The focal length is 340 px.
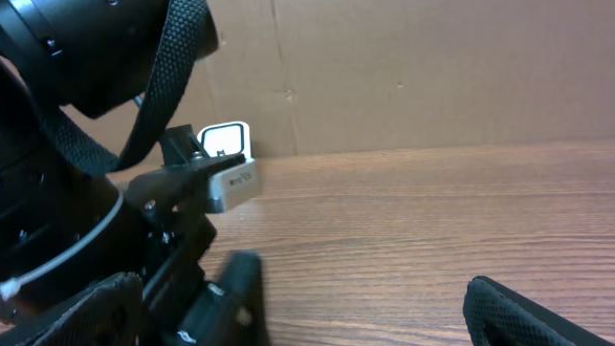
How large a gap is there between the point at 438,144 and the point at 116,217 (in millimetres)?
566

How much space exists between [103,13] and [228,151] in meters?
0.440

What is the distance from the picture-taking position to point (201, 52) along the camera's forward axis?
0.127m

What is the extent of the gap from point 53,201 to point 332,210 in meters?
0.373

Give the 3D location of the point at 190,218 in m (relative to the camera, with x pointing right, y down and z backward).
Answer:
(-0.055, 0.021, -0.158)

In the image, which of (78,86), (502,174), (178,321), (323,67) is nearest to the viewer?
(78,86)

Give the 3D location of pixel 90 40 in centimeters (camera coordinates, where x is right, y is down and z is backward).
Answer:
(-6.8, -4.2, -10.5)

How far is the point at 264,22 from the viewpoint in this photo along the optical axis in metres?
0.564

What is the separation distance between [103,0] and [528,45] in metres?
0.588

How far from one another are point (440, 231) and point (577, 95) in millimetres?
354

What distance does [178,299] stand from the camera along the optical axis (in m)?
0.137

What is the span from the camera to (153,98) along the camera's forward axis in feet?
0.388

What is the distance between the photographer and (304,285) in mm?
352

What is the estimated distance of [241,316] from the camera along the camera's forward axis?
0.148 meters

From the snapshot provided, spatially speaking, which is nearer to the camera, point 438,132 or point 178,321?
point 178,321

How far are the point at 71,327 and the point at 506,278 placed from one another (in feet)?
1.164

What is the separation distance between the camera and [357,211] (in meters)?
0.459

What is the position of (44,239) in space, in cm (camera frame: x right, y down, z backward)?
(-9.4, 2.4, -12.0)

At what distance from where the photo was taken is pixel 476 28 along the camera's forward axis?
514 mm

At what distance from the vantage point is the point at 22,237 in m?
0.116

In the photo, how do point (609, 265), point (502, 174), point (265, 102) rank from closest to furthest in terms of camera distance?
point (609, 265) → point (502, 174) → point (265, 102)

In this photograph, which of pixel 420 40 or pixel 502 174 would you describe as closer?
pixel 502 174

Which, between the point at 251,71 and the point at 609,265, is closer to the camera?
the point at 609,265
